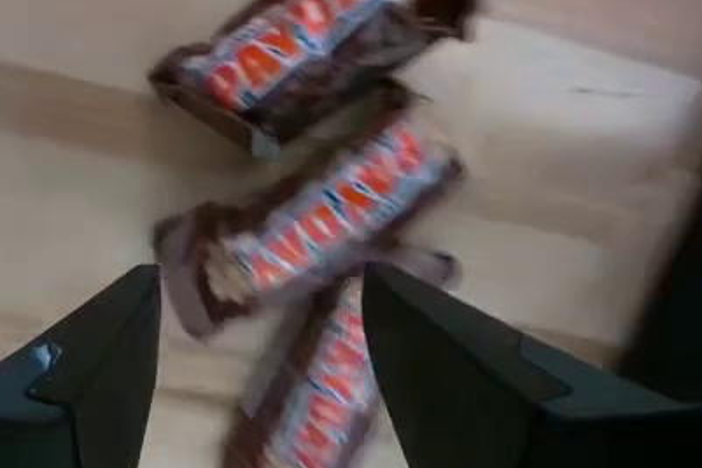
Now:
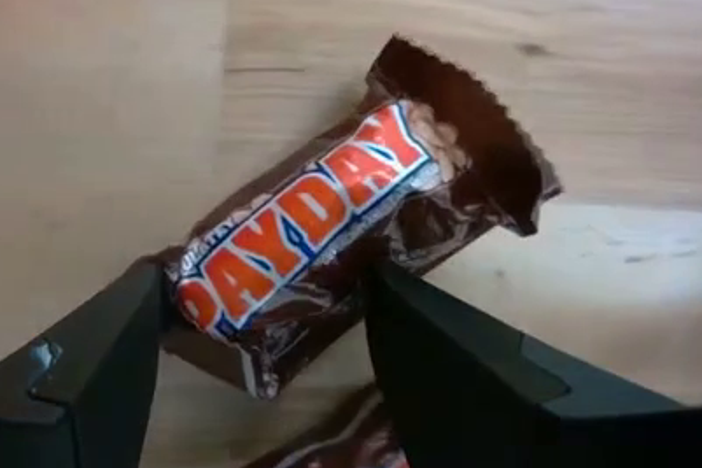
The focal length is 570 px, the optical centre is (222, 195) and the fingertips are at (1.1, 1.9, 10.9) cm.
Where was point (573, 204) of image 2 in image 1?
[536, 33]
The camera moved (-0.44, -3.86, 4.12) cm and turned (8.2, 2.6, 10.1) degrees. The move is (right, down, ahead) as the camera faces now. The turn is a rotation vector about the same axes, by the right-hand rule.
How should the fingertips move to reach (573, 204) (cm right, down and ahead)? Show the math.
In image 1: (536, 33)
Lens distortion: small
Without the rotation = (536, 33) rotated by (-8.2, -2.6, -10.1) degrees = (469, 74)
Shift in y = 74 - 204 = -130 px
Pixels from centre = 74 - 195 = -121 px
Depth = (focal length × move down - pixels from centre × move ahead) / shift = (570 × (-3.86) - (-121) × 4.12) / (-130) = (-2200.2 - (-498.52)) / (-130) = -1701.68 / (-130) = 13.1 cm
Right of the camera = (x - centre x) × depth / focal length = (573 - 222) × 13.1 / 570 = 8.1 cm
Down from the camera = (y - centre y) × depth / focal length = (204 - 195) × 13.1 / 570 = 0.2 cm
From the fingertips = (right, down, depth) - fingertips = (8.1, 0.2, 13.1) - (1.1, 1.9, 10.9) = (7.0, -1.7, 2.2) cm
Between the fingers? no
